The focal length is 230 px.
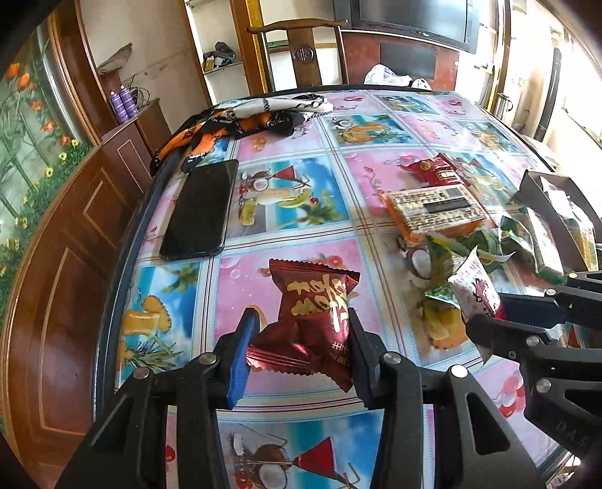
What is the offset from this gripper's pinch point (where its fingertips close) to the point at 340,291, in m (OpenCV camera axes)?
(0.019, -0.017, -0.024)

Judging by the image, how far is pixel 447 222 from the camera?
0.182m

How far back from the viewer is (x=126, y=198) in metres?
0.972

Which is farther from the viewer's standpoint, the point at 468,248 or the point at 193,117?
the point at 193,117

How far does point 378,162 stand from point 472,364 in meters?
0.252

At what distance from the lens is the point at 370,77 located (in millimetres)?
1091

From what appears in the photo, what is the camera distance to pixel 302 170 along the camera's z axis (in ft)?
0.903

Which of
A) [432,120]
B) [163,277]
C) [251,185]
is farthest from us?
[432,120]

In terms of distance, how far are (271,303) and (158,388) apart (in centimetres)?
12.2

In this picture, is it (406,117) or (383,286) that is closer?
(383,286)

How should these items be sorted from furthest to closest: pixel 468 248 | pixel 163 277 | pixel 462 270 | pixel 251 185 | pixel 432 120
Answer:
pixel 432 120
pixel 251 185
pixel 163 277
pixel 468 248
pixel 462 270

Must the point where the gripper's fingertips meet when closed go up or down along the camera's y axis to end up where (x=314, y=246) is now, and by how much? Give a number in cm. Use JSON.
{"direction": "up", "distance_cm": 4.1}

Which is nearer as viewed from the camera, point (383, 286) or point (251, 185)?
point (383, 286)

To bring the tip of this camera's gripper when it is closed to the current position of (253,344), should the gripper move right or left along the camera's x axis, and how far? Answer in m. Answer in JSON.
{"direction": "left", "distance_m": 0.020}

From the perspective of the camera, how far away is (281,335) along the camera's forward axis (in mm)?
92

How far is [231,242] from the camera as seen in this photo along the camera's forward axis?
0.221 m

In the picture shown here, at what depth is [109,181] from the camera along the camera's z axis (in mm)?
834

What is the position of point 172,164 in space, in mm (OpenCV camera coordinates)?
(-217, -151, 332)

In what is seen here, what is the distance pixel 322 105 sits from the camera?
13.99 inches

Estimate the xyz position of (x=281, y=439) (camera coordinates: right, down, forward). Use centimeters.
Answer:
(-1.2, 12.5, 11.8)

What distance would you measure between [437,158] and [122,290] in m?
0.411

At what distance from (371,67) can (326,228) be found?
1632mm

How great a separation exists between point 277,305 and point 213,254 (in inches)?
3.26

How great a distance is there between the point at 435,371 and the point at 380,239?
14.7cm

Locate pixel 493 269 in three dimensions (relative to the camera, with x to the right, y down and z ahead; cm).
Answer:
(17.7, 1.5, 15.6)

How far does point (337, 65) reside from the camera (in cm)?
87.6

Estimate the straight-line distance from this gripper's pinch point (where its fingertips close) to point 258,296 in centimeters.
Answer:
6.3
